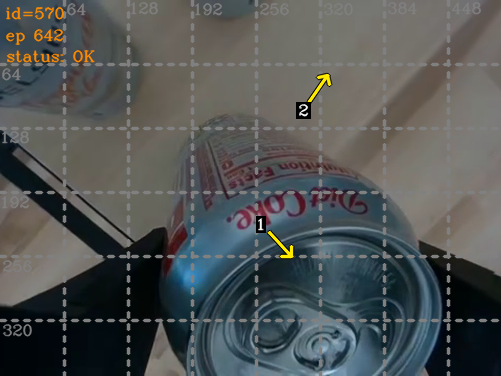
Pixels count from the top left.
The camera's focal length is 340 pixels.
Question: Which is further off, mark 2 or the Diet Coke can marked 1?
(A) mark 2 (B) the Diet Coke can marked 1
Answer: A

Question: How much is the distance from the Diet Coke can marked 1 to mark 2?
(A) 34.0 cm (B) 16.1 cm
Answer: B

